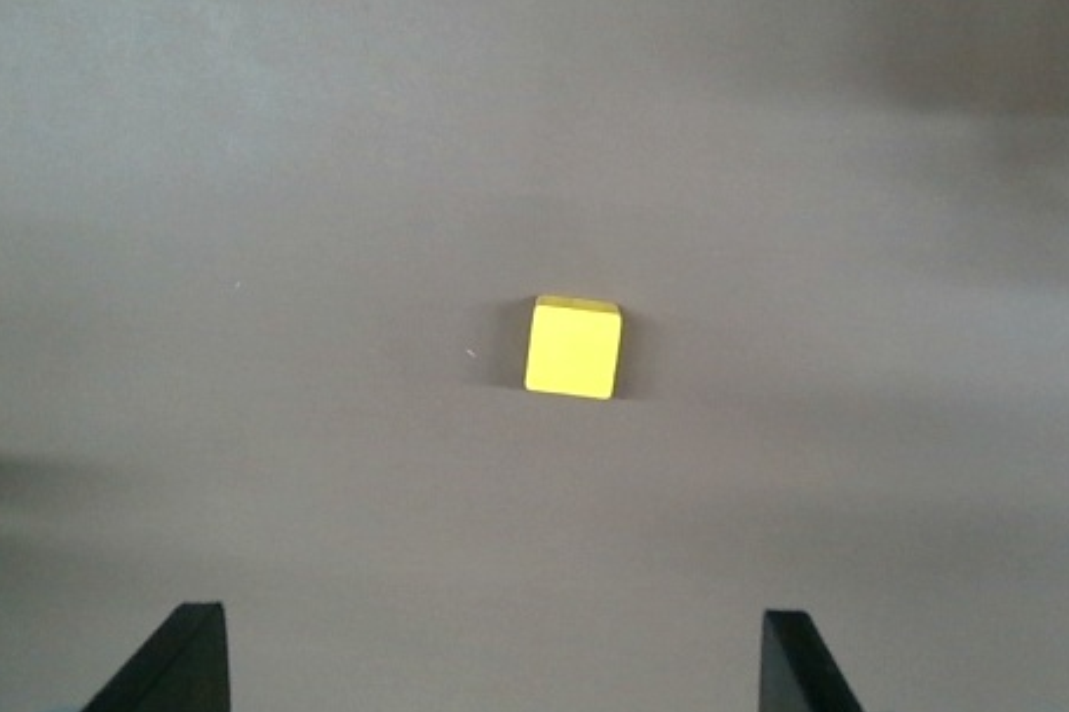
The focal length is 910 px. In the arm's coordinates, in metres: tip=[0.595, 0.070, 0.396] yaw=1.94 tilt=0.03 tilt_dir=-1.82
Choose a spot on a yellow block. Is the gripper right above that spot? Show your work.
Yellow block: at (574, 332)
Going straight down, the gripper lands at: (553, 347)
Offset right in the picture ~ 0.012 m
Offset up in the picture ~ 0.008 m
Picture right, in the arm's axes = (cos(yaw), sin(yaw)) = (cos(1.94), sin(1.94)) = (-0.361, 0.933)
Picture up, in the arm's axes = (-sin(yaw), cos(yaw)) = (-0.933, -0.361)
Move = offset right * picture right + offset up * picture up = 0.012 * (-0.361, 0.933) + 0.008 * (-0.933, -0.361) = (-0.012, 0.008) m
Target = tip + move = (0.595, 0.070) + (-0.012, 0.008) = (0.583, 0.078) m
Distance to move = sqrt((-0.012)**2 + 0.008**2) = 0.014 m
Lined up (within 0.02 m)? 0.014 < 0.02, so yes
